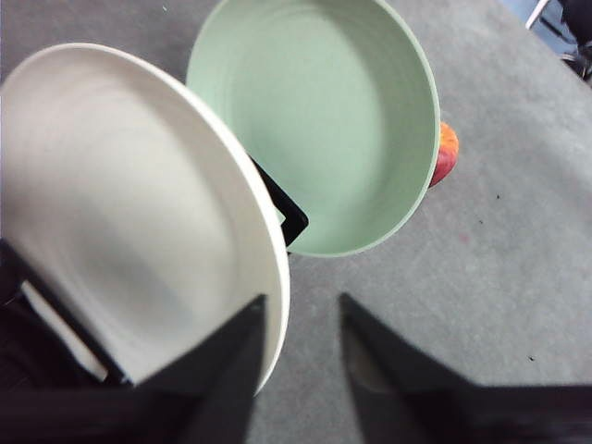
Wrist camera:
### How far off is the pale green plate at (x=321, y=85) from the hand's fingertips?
About 21.5 centimetres

